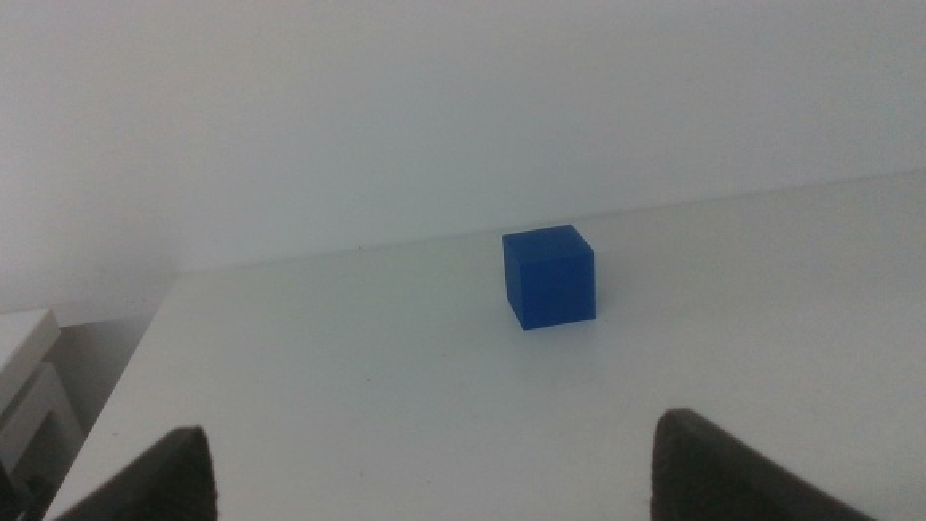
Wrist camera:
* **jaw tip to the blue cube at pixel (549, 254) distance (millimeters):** 367
